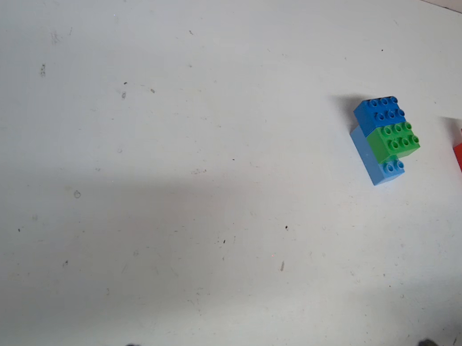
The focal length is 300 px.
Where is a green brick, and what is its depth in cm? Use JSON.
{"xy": [394, 142], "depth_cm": 30.9}
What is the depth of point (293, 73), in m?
0.352
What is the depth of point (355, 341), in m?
0.256
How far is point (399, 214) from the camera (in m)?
0.327
